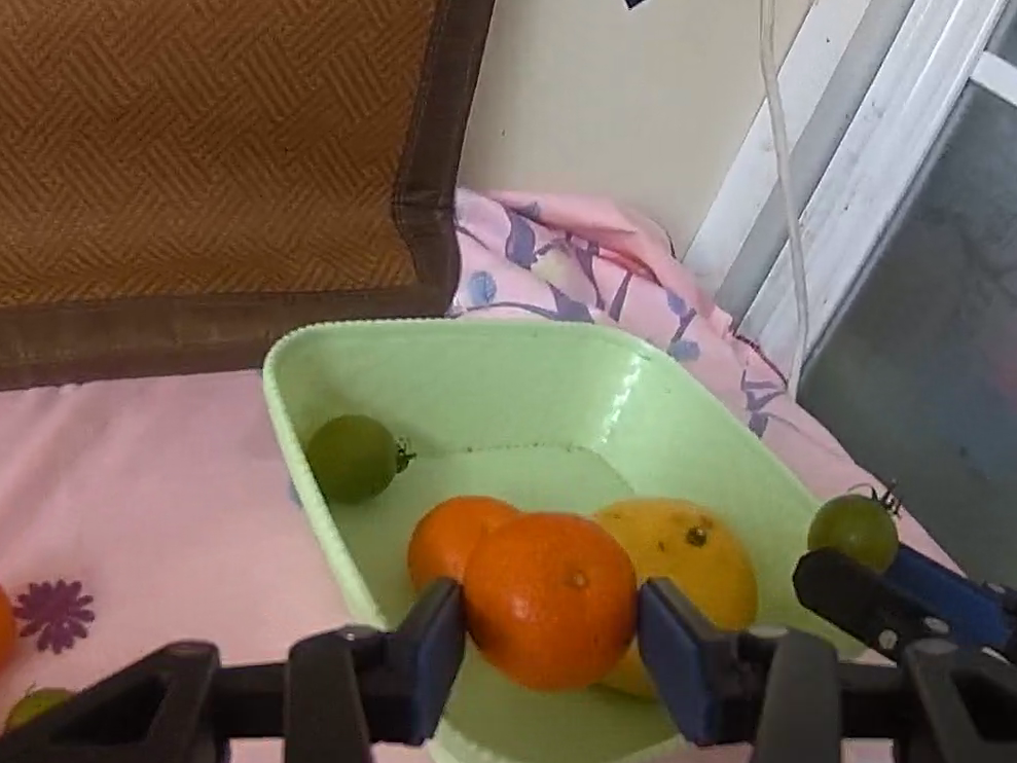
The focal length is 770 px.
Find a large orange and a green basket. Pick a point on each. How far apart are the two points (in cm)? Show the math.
Large orange: at (545, 581), depth ≈ 14.1 cm
Green basket: at (529, 413), depth ≈ 30.8 cm
Gap in the image plane ≈ 3.4 cm
Depth gap = 30.8 - 14.1 = 16.7 cm
Total distance = √(gap in the image plane² + depth gap²) = √(3.4² + 16.7²) = 17.0 cm
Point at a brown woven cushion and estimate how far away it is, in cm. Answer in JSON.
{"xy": [106, 20], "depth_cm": 24.1}
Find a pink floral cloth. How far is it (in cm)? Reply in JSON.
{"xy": [134, 511], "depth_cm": 21.8}
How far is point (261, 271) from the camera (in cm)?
32.9
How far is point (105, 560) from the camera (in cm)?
19.8
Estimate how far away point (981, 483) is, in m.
0.455
